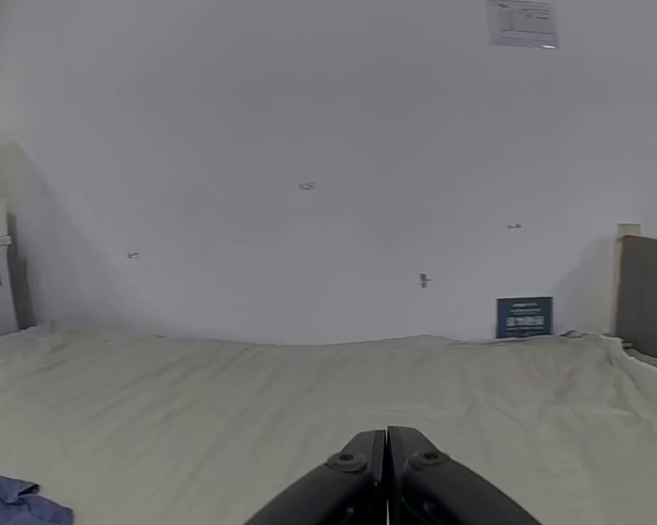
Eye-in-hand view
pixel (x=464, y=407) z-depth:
29 inches
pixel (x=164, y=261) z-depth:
53 inches
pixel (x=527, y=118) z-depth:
42 inches
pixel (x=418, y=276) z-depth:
47 inches
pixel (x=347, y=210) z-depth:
47 inches
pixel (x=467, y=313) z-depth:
46 inches
